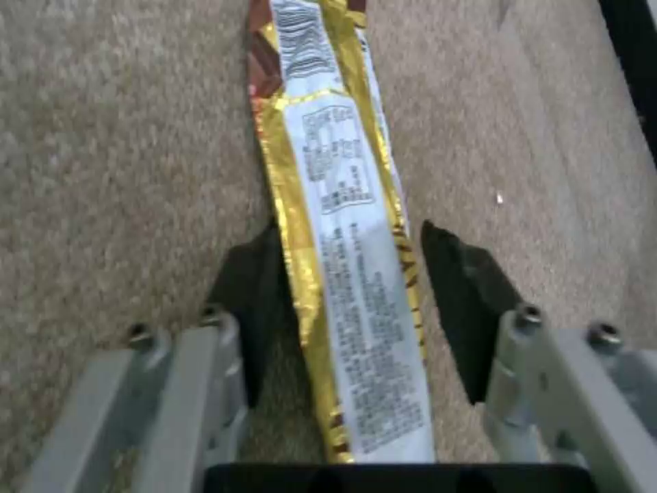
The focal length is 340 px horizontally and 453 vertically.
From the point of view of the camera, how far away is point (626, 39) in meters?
0.510

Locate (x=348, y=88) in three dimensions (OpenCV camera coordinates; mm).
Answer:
(8, -48, 134)

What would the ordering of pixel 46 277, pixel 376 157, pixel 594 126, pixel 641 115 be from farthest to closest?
pixel 641 115, pixel 594 126, pixel 376 157, pixel 46 277

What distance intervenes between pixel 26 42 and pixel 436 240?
0.425 feet

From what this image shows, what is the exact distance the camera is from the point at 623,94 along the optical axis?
18.82 inches

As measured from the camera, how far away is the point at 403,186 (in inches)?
6.53

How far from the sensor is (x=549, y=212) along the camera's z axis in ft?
0.849

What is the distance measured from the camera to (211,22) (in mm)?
121

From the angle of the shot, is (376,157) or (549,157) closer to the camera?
(376,157)

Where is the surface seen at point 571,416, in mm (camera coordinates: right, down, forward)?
(47, 24, 64)

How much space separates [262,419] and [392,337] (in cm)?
4.9

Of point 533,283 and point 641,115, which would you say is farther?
point 641,115

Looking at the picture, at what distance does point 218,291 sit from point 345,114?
7.1cm

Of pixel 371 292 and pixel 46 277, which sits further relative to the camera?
pixel 371 292

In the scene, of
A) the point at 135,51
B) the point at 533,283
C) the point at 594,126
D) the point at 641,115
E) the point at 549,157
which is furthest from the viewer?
the point at 641,115

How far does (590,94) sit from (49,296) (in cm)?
50.4

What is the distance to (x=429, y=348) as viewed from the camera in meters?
0.154

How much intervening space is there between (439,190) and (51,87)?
164 millimetres

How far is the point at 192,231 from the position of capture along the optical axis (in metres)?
0.103

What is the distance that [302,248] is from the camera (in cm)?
11.6

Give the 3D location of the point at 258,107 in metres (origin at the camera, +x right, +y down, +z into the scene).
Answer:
(-0.026, -0.039, 0.122)

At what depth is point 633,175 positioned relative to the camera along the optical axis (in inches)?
16.71

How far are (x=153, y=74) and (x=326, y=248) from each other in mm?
70
